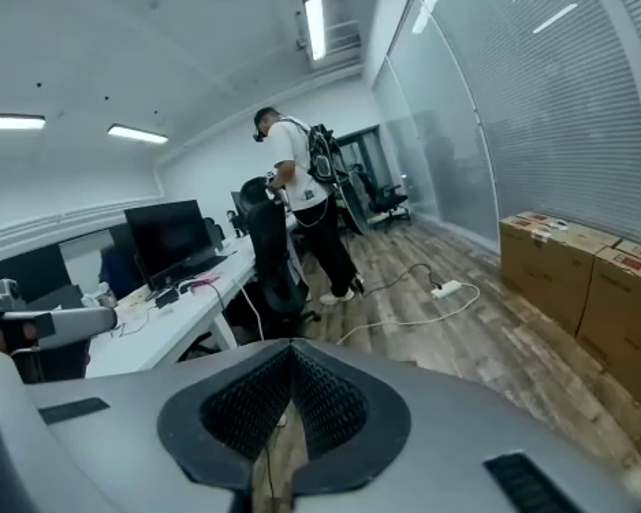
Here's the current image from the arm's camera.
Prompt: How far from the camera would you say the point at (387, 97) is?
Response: Approximately 255.1cm.

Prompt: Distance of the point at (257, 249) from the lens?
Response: 97.6cm from the camera.

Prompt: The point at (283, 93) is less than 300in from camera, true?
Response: Yes.

